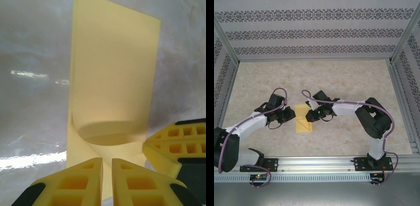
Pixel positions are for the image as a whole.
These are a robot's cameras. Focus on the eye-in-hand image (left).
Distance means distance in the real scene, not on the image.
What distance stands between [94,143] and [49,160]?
0.042 m

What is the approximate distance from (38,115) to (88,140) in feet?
0.165

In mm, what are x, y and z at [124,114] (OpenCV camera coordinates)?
(22, 12, 172)

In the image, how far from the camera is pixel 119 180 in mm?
66

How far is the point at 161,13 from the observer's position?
17.3 cm

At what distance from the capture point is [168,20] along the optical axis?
0.181 metres

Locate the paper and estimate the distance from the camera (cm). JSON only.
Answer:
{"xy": [114, 77], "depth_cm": 15.6}

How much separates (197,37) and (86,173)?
226 mm

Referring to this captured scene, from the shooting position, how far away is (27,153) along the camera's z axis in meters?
0.126

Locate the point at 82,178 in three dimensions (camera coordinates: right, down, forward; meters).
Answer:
(-0.009, 0.032, 0.070)

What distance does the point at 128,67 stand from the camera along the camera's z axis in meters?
0.163

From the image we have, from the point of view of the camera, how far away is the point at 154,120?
0.658 ft

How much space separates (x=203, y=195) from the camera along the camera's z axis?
0.134 meters

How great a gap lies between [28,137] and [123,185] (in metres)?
0.088

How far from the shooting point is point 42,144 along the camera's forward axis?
13.1 cm

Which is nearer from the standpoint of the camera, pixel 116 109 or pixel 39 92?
pixel 39 92

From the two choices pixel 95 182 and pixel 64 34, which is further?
pixel 64 34
